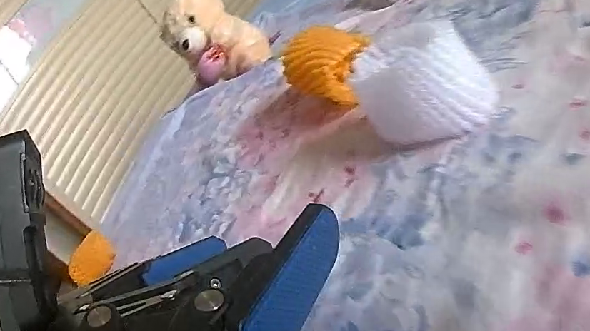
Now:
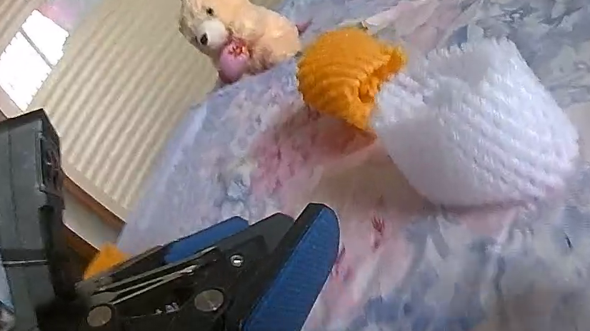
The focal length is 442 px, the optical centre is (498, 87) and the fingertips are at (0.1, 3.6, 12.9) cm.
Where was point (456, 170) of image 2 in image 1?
[411, 111]
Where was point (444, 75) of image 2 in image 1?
[403, 46]
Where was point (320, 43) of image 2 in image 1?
[303, 36]
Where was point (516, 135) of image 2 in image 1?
[455, 83]
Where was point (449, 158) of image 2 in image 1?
[406, 102]
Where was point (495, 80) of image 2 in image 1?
[440, 45]
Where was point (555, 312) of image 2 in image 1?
[480, 201]
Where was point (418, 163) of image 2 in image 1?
[383, 108]
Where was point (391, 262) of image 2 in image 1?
[360, 192]
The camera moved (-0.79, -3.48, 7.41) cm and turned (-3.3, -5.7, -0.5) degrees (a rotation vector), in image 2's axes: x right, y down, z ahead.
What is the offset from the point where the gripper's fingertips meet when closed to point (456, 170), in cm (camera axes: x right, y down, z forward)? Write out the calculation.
Match in image 1: (411, 111)
Lens distortion: small
Corrected for the turn = (411, 111) rotated by (3.3, 5.7, 0.5) degrees = (456, 85)
Shift in y = 85 - 170 = -85 px
Pixels from centre = 85 - 87 = -2 px
Depth = (focal length · move down - pixels from centre · move ahead) / shift = (442 · (-3.48) - (-2) · 7.41) / (-85) = (-1538.16 - (-14.82)) / (-85) = -1523.34 / (-85) = 17.9 cm
Right of the camera = (x - centre x) · depth / focal length = (456 - 498) · 17.9 / 442 = -1.7 cm
Down from the camera = (y - centre y) · depth / focal length = (170 - 87) · 17.9 / 442 = 3.4 cm
Offset = (right, down, depth) - fingertips = (-1.7, 3.4, 17.9) - (0.1, 3.6, 12.9) = (-1.8, -0.2, 5.0) cm
Would closing now pinch that exact spot? no
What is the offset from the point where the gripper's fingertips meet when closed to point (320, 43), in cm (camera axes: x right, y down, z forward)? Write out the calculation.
Match in image 1: (303, 36)
Lens distortion: too large to triangulate
Estimated depth ≈ 28.0 cm
Right of the camera ≈ -12.0 cm
Down from the camera ≈ -3.0 cm
Offset = (right, down, depth) - fingertips = (-12.0, -3.0, 28.0) - (0.1, 3.6, 12.9) = (-12.1, -6.6, 15.1) cm
Would closing now pinch that exact spot? no
